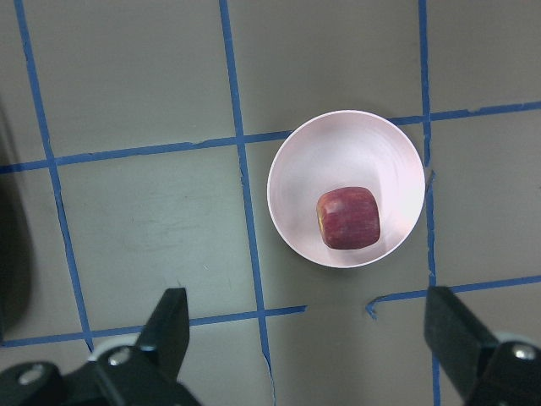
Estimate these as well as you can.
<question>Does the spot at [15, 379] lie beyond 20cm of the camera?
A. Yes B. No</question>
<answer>B</answer>
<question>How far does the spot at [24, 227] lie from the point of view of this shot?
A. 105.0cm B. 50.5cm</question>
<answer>B</answer>
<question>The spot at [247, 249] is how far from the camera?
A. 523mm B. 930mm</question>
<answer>A</answer>
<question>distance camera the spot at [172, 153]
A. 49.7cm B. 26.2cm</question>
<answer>A</answer>
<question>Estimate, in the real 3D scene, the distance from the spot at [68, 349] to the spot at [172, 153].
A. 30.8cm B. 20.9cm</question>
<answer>A</answer>
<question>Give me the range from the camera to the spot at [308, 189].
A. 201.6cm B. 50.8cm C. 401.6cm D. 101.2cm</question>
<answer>B</answer>
